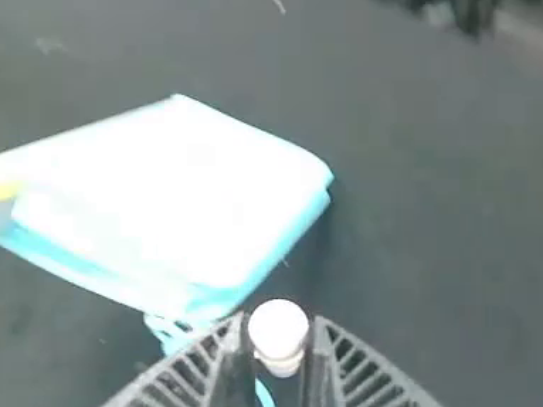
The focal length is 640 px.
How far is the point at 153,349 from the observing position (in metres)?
0.375

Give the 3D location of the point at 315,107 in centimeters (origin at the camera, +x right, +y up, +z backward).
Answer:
(3.3, 7.1, -47.9)

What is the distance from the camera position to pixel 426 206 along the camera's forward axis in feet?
1.427

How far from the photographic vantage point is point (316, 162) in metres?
0.422

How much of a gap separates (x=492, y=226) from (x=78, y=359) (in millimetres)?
275

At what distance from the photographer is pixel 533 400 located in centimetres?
36.5

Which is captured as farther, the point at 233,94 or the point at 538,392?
the point at 233,94

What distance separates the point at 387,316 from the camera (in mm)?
390

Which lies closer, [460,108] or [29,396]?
[29,396]

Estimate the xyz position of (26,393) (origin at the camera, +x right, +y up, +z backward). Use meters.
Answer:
(-0.134, -0.104, -0.360)

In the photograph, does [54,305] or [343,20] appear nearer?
[54,305]

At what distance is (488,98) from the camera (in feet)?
1.605

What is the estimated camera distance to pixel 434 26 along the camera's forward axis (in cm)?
52.9

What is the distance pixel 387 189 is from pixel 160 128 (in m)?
0.157

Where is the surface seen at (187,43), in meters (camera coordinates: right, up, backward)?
(-0.064, 0.124, -0.509)

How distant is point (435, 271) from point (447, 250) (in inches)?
0.73

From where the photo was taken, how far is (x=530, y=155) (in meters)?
0.462

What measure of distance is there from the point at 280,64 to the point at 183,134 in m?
0.131

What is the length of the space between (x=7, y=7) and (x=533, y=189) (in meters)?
0.420

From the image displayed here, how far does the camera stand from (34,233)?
0.969 feet

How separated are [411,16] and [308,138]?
0.519 ft
